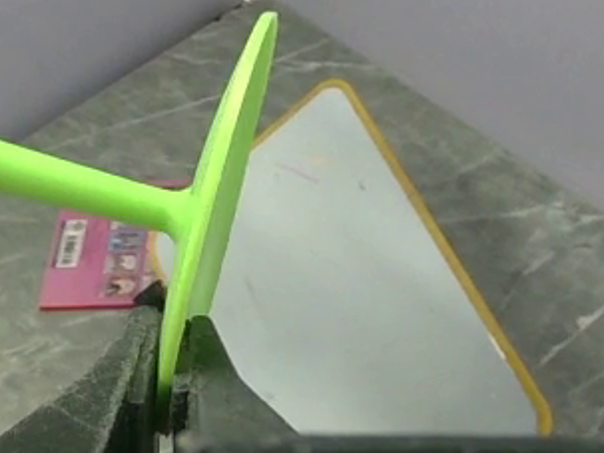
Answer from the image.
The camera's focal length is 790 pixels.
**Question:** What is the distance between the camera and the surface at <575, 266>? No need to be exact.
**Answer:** approx. 64 centimeters

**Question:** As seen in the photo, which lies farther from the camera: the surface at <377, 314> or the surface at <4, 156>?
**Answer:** the surface at <377, 314>

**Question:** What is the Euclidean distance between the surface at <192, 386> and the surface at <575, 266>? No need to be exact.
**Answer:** approx. 58 centimeters

